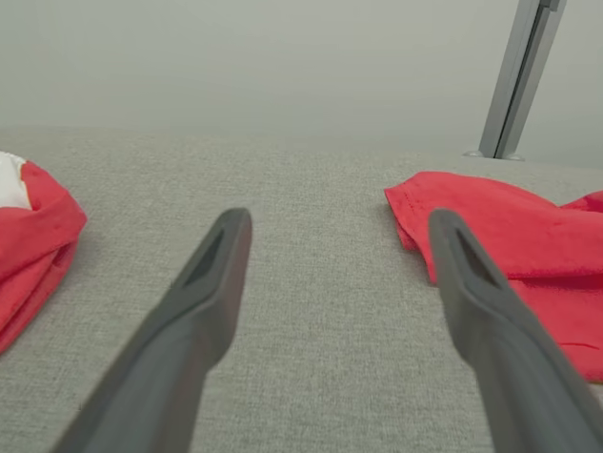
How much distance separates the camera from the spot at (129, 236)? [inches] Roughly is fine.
12
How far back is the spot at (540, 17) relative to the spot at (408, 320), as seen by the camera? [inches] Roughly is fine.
15
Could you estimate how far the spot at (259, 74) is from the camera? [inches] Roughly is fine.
28
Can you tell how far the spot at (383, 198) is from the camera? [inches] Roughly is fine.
14
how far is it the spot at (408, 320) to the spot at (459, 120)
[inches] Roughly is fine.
22
